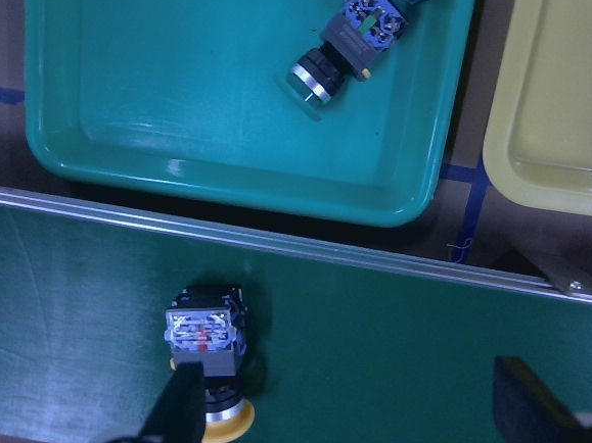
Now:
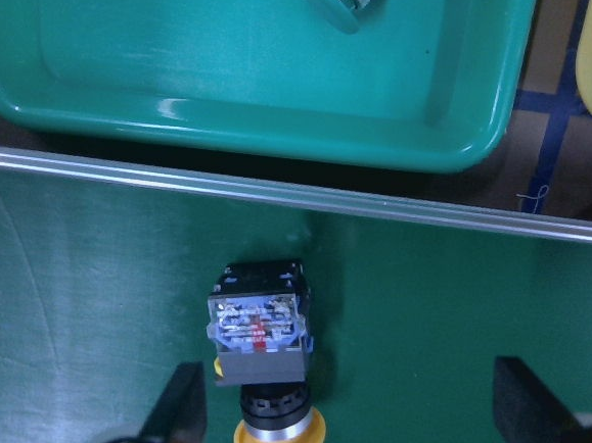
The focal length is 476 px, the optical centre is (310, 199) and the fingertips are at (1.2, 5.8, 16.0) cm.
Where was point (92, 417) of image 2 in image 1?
[75, 403]
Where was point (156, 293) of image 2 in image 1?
[131, 306]
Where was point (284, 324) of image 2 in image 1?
[221, 332]
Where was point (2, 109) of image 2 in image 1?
[50, 165]
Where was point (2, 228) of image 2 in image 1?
[17, 252]
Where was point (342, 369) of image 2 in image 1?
[271, 371]
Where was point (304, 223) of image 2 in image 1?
[245, 258]
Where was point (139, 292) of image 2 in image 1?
[117, 305]
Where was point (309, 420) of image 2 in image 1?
[241, 407]
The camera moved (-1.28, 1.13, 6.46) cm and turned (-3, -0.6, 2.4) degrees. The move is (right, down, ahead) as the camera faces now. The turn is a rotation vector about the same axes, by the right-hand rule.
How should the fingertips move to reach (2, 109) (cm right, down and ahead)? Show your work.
Same point in image 1: (50, 165)
Lens distortion: small
Without the rotation = (50, 165) rotated by (3, 0.6, -2.4) degrees = (54, 151)
Disparity in x = 54 - 2 = 52 px
Pixels from centre = 54 - 310 = -256 px
Depth = (focal length * move right - pixels from centre * move ahead) / disparity = (476 * (-1.28) - (-256) * 6.46) / 52 = (-609.28 - (-1653.76)) / 52 = 1044.48 / 52 = 20.1 cm
Right of the camera = (x - centre x) * depth / focal length = (2 - 310) * 20.1 / 476 = -13.0 cm
Down from the camera = (y - centre y) * depth / focal length = (109 - 199) * 20.1 / 476 = -3.8 cm
Offset = (right, down, depth) - fingertips = (-13.0, -3.8, 20.1) - (1.2, 5.8, 16.0) = (-14.2, -9.6, 4.1) cm
If I closed now, would that point be between the fingertips? no
